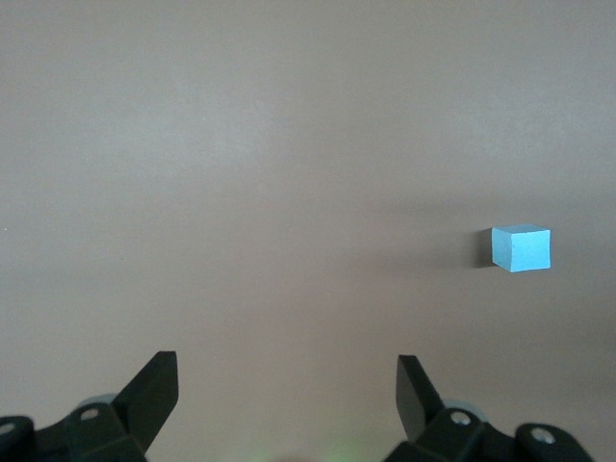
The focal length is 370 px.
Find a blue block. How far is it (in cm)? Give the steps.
Position in the image: (521, 245)
Edges: (521, 224), (521, 270)
Size in the image = 270 − 224 = 46 px
Real size ≈ 7.3 cm
Depth = focal length × real size / size in the image = 370 × 7.3 / 46 = 58.7 cm
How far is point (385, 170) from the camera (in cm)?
59.6
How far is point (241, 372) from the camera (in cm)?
66.3
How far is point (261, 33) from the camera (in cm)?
56.2
